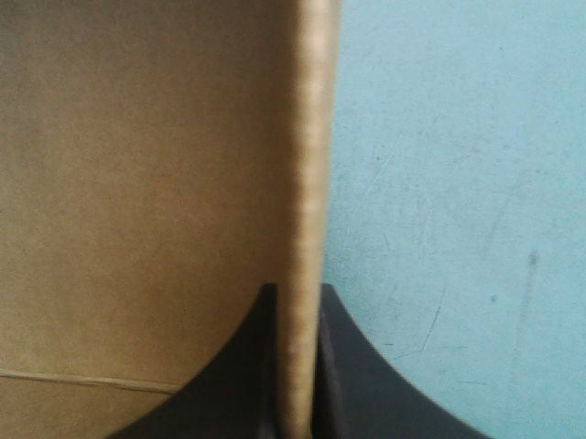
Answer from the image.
What's the range from the camera to the surface at 377,297? -> 0.295 metres.
depth from camera for the surface at 141,354 -> 0.187 metres.
Tell me how far it is between the surface at 174,104 and the surface at 88,326. -> 0.099 metres.
Check if the surface at 548,274 is closer to camera than the surface at 88,326. (Y/N) -> N.
What's the 3D distance the surface at 548,274 to the surface at 377,297? -> 0.112 metres.
The surface at 580,246 closer than the surface at 174,104? (Y/N) -> N.
Please tell me the depth of the surface at 354,331 as seen from the camera. -> 0.092 metres.
